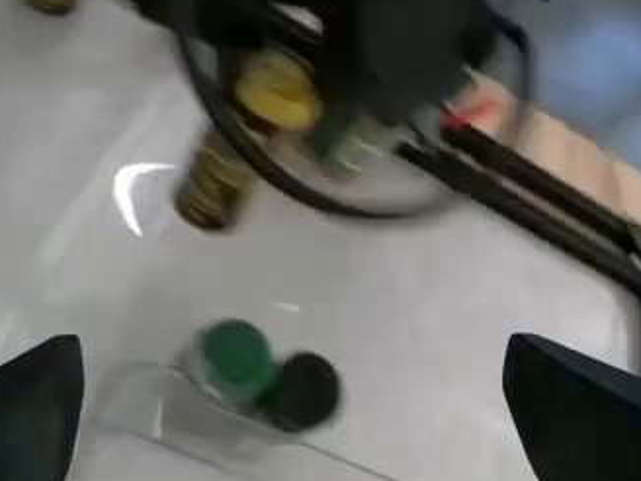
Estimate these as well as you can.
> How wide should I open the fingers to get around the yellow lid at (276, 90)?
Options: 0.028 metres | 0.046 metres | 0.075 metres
0.046 metres
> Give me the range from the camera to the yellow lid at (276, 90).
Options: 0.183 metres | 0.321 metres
0.321 metres
